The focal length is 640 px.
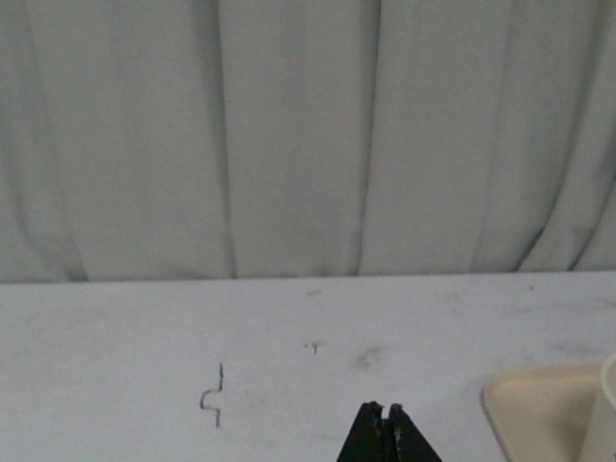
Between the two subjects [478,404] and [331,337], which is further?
[331,337]

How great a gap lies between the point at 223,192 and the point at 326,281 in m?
0.138

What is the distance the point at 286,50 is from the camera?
0.487 m

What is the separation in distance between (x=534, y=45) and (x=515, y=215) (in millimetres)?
158

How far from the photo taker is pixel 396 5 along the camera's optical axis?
1.544ft

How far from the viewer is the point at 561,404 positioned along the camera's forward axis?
1.515 feet

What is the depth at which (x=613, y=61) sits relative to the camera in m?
0.510

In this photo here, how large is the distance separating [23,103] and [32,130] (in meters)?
0.023

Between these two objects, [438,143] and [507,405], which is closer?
[507,405]

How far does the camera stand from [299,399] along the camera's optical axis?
0.470 m

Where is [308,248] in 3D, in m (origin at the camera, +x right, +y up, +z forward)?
(0.001, -0.017, 0.600)

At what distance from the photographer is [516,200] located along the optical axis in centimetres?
58.6

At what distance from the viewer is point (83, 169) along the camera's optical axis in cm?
53.4

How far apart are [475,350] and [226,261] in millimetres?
244

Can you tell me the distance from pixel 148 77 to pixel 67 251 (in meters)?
0.198

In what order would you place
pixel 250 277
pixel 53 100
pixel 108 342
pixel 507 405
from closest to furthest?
pixel 507 405
pixel 53 100
pixel 108 342
pixel 250 277

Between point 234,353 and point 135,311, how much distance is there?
113mm

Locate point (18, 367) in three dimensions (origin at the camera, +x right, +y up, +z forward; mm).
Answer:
(-234, -111, 505)

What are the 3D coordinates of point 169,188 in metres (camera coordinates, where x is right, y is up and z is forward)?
(-0.120, 0.036, 0.553)

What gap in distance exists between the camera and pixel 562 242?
24.12 inches

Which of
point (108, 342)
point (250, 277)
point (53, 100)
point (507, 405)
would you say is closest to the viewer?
point (507, 405)

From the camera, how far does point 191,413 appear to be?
457 mm

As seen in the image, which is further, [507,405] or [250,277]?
[250,277]
